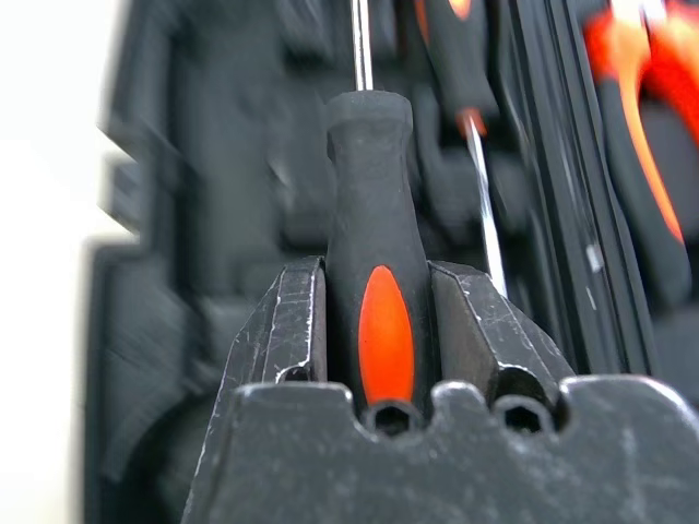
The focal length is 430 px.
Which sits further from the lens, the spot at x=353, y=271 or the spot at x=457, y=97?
the spot at x=457, y=97
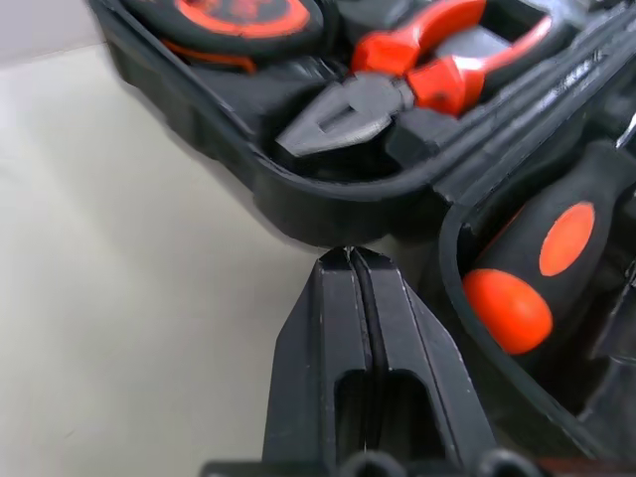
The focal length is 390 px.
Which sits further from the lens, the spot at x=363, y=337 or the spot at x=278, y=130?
the spot at x=278, y=130
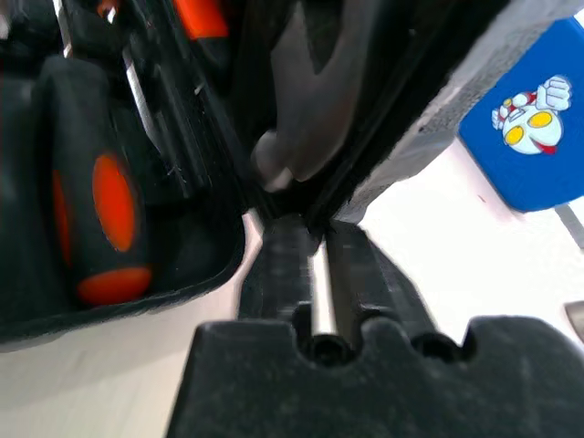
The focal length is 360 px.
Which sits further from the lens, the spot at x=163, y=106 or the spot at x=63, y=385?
the spot at x=163, y=106
